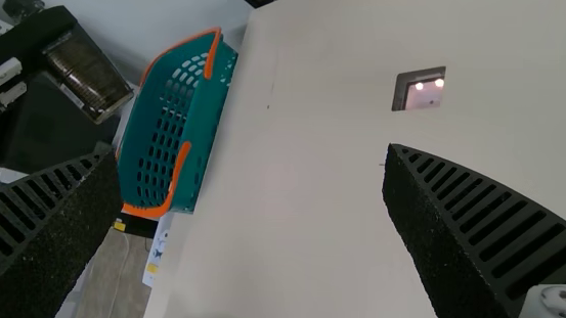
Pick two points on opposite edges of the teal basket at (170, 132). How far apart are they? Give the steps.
Actual span ~ 39.6 cm
Opposite edges: (145, 217), (197, 35)
Span in pixels = sqrt((197 - 145)**2 + (217 - 35)**2) = 189 px
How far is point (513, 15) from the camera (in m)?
0.420
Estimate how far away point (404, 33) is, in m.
0.515
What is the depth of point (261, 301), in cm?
54.5
